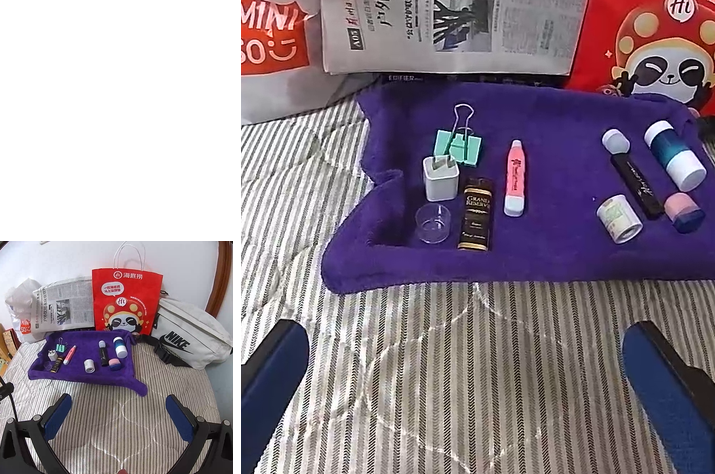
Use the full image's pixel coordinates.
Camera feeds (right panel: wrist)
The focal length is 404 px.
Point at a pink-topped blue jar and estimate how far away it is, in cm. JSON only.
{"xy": [684, 212], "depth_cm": 33.3}
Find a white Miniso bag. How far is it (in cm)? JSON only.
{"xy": [243, 19], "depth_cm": 29.3}
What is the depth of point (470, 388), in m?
0.251
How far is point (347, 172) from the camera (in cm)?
36.4
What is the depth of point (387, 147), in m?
0.335
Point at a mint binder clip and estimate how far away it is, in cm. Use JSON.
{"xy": [461, 145], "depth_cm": 36.7}
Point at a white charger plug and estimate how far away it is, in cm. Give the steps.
Position in the image: (440, 178)
Endpoints: (441, 155), (441, 201)
Size in pixels = 201 - 155 = 46 px
Real size ≈ 3.8 cm
Depth = focal length · real size / size in pixels = 404 · 3.8 / 46 = 33.4 cm
